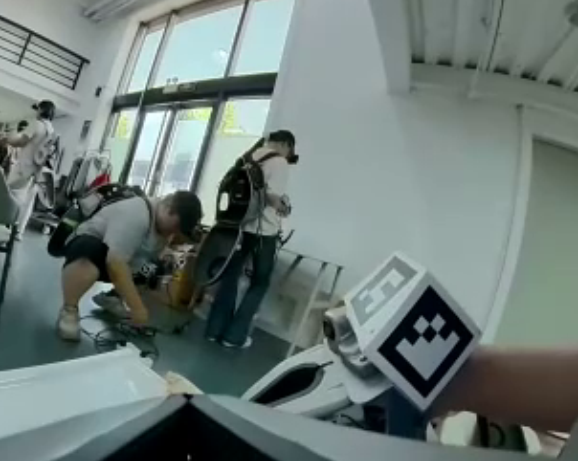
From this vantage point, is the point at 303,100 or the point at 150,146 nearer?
the point at 303,100

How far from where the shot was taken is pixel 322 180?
277.8 cm

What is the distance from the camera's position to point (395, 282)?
205mm

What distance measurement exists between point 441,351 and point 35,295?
6.751 ft

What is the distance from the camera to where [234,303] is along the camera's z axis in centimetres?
190.0

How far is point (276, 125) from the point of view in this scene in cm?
301.0

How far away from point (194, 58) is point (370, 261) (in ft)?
12.790

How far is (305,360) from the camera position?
244 millimetres

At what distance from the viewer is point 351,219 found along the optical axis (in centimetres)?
264.8

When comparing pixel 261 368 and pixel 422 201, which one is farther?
pixel 422 201

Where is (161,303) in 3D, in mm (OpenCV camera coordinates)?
(-1047, 620, 2216)

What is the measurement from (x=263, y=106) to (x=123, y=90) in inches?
123.24

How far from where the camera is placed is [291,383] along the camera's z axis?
0.778 ft

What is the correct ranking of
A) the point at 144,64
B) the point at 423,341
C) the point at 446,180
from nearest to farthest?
the point at 423,341
the point at 446,180
the point at 144,64

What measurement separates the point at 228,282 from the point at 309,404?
5.692 ft

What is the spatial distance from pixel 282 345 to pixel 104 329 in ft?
4.750

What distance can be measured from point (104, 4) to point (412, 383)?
7.181 meters

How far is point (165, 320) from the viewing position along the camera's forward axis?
1.881 m

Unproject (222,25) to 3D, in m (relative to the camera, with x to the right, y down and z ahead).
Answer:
(-0.798, -3.173, 3.943)

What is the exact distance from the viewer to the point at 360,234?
2600mm

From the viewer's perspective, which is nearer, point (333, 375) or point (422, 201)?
point (333, 375)

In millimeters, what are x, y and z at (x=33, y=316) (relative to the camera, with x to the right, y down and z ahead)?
(-1339, 466, 1097)

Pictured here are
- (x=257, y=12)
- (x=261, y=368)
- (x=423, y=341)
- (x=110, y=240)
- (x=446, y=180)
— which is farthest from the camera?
(x=257, y=12)
